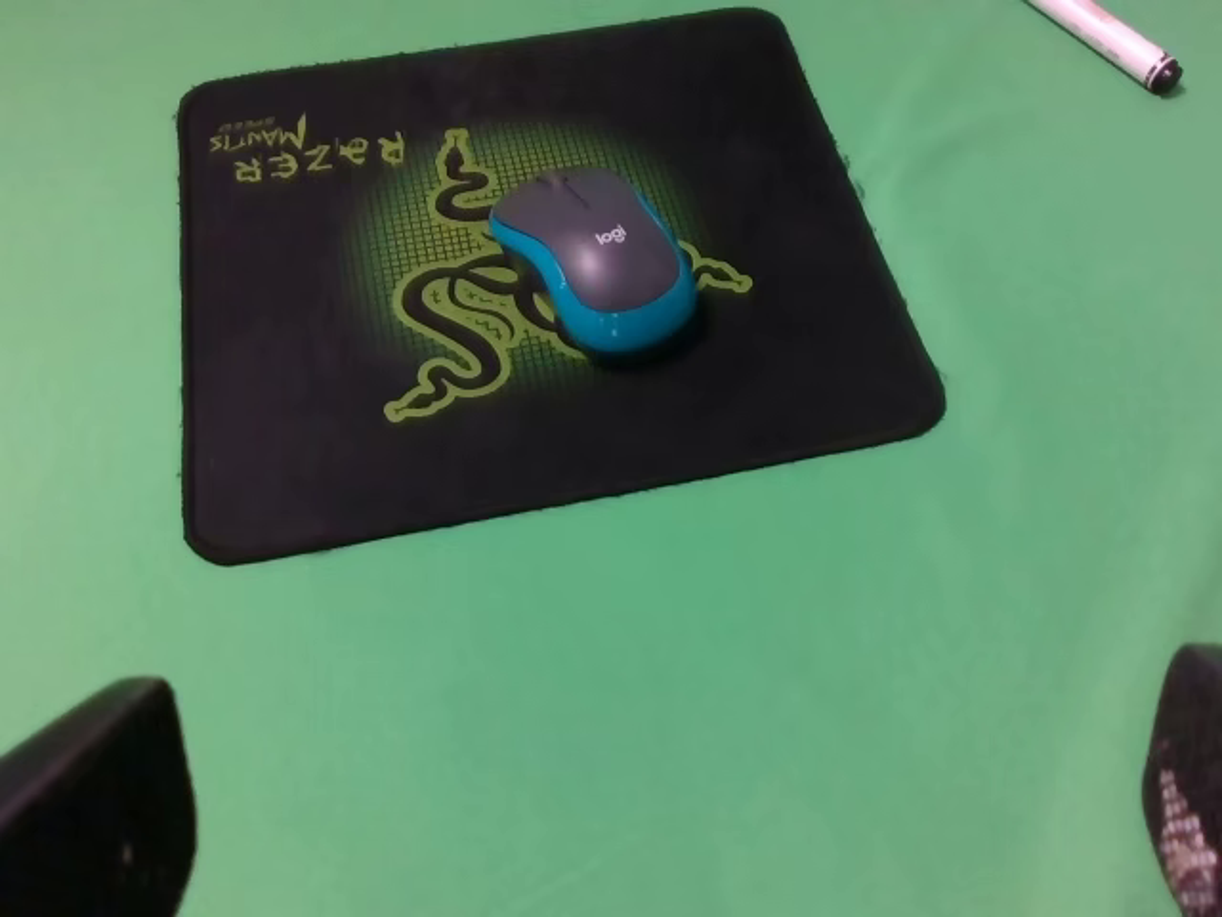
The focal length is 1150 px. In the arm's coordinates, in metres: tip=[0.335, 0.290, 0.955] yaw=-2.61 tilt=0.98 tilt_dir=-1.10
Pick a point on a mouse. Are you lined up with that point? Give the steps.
Mouse: at (613, 266)
Spot straight below the gripper: below the image
Gap right in the image ≈ 0.013 m
Gap up in the image ≈ 0.244 m
Image right, in the arm's axes = (cos(yaw), sin(yaw)) = (cos(-2.61), sin(-2.61)) = (-0.862, -0.507)
Image up, in the arm's axes = (-sin(yaw), cos(yaw)) = (0.507, -0.862)
Move = gap right × image right + gap up × image up = 0.013 × (-0.862, -0.507) + 0.244 × (0.507, -0.862) = (0.113, -0.217) m
New position = tip + move = (0.335, 0.290) + (0.113, -0.217) = (0.448, 0.073) m
Length of the move = √(0.113² + (-0.217)²) = 0.245 m
Lined up (within 0.02 m)? 0.245 ≥ 0.02, so no
